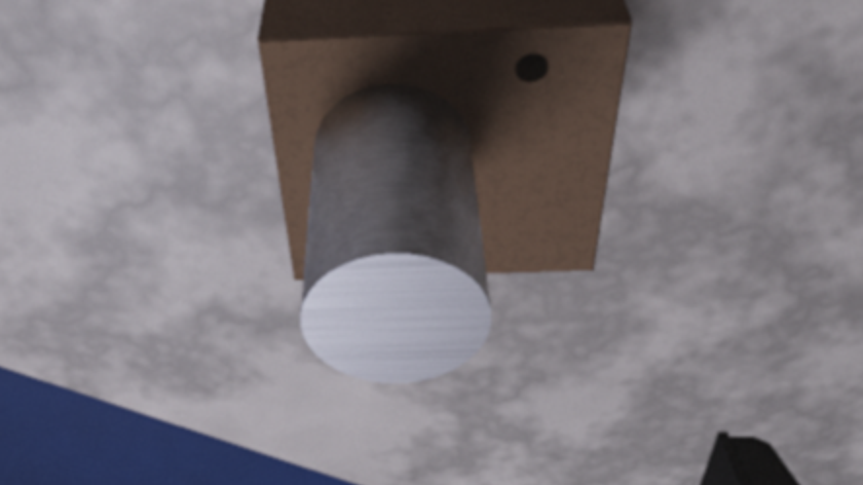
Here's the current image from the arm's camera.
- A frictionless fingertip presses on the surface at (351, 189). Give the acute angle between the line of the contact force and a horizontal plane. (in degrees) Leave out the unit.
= 0
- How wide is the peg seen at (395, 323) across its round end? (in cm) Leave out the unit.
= 3
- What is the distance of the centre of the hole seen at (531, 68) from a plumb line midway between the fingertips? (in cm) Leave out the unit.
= 3
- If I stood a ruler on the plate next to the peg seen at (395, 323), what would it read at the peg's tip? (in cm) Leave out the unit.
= 4
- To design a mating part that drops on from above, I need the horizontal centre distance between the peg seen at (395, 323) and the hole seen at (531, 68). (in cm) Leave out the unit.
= 3
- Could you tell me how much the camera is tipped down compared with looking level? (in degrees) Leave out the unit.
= 47
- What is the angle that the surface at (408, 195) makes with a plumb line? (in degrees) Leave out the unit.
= 0
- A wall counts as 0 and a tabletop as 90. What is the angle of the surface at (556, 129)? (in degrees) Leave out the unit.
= 90
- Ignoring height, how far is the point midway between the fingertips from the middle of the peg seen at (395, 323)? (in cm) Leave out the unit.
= 2
